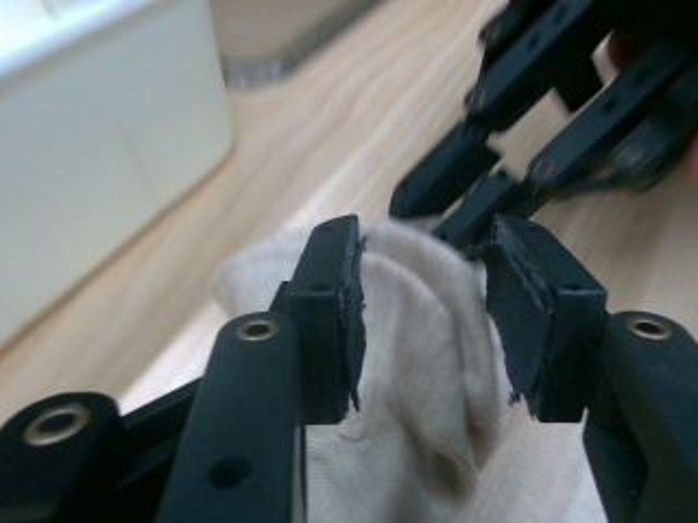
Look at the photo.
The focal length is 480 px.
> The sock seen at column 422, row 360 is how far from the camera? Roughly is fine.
I'd estimate 11 centimeters.
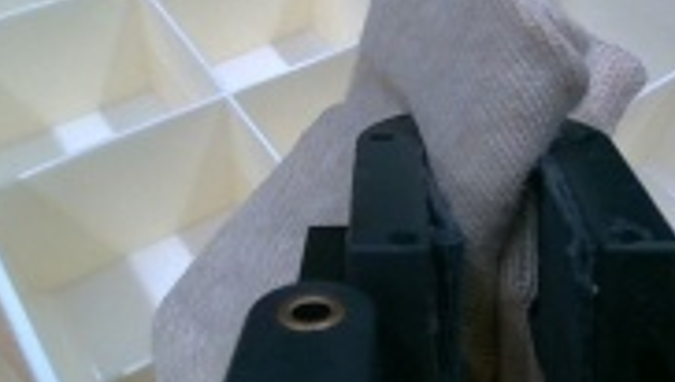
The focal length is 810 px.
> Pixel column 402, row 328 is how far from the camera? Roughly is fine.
I'd estimate 7 centimeters.
